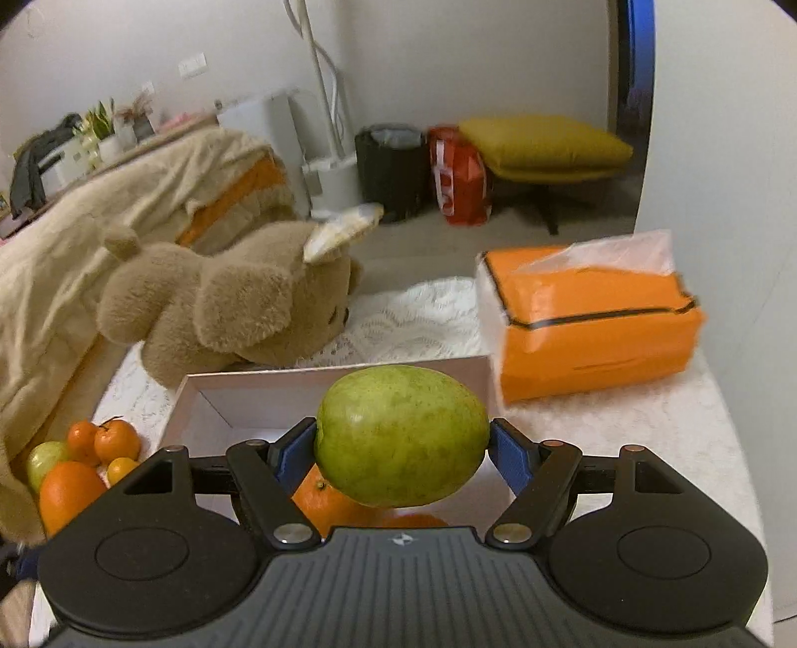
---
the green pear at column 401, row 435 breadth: 2.3 in
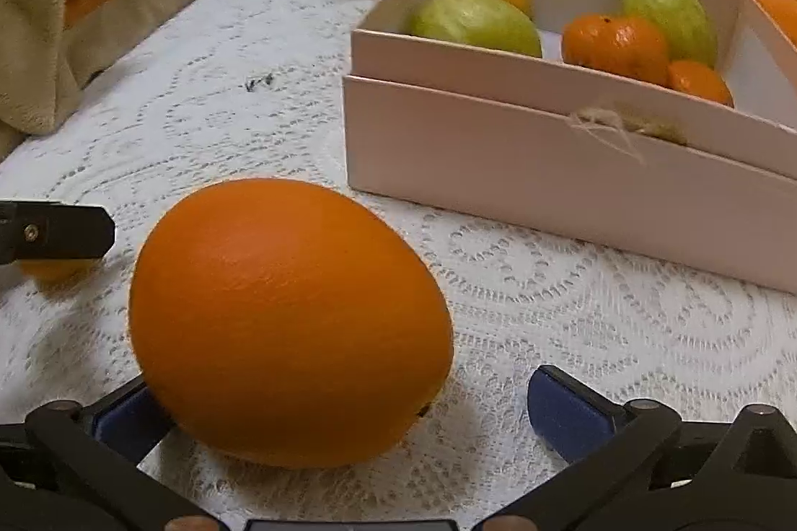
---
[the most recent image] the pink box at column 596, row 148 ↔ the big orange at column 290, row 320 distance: 4.8 in
